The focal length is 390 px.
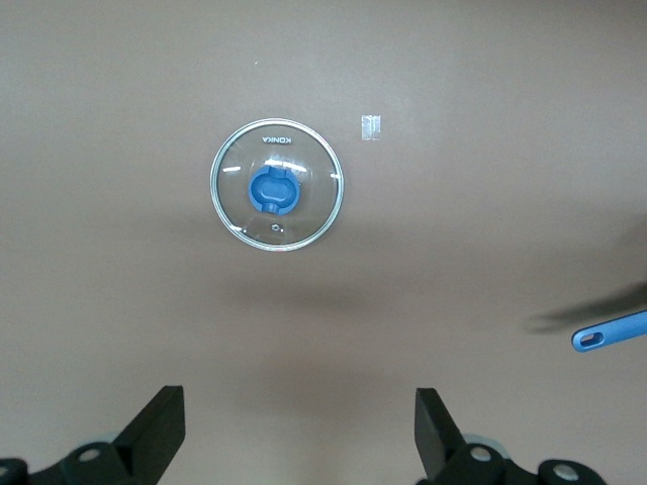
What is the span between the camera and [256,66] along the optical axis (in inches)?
18.82

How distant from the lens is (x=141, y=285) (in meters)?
0.54

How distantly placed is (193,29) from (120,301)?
369mm

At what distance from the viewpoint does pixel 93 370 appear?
22.36 inches

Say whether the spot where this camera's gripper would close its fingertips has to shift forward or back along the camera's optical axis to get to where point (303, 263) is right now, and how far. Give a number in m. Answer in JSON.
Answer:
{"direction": "forward", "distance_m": 0.374}

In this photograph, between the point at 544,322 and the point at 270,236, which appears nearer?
the point at 270,236

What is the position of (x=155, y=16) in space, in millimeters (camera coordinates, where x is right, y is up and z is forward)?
(-204, 275, 463)

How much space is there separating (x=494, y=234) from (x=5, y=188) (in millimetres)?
651

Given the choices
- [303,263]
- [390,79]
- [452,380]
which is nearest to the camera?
[390,79]

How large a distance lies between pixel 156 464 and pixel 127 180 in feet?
1.50

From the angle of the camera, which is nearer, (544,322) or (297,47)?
(297,47)

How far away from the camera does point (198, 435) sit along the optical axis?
1.964 ft

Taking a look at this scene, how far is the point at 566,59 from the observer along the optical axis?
485mm

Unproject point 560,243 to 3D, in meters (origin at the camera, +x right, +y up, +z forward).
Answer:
(0.325, 0.005, 0.541)

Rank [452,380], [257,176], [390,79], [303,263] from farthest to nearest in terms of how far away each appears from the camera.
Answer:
[452,380], [303,263], [390,79], [257,176]

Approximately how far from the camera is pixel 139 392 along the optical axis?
1.896 feet

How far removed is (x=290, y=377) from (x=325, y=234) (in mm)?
221

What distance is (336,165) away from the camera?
1.650 ft

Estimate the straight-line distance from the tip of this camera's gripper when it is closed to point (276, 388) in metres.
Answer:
0.45

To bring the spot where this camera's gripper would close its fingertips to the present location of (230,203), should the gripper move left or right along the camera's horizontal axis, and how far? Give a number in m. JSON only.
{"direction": "left", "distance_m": 0.116}

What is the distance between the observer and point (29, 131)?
48.9cm

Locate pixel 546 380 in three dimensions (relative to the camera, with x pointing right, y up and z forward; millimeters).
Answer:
(334, -203, 591)

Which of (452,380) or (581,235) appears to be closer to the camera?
(581,235)

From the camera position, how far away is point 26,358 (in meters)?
0.56

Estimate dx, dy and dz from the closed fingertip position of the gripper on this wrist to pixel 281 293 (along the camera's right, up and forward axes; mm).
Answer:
(-53, -3, 383)

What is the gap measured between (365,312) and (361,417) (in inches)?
6.83

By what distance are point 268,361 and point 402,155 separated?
346 millimetres
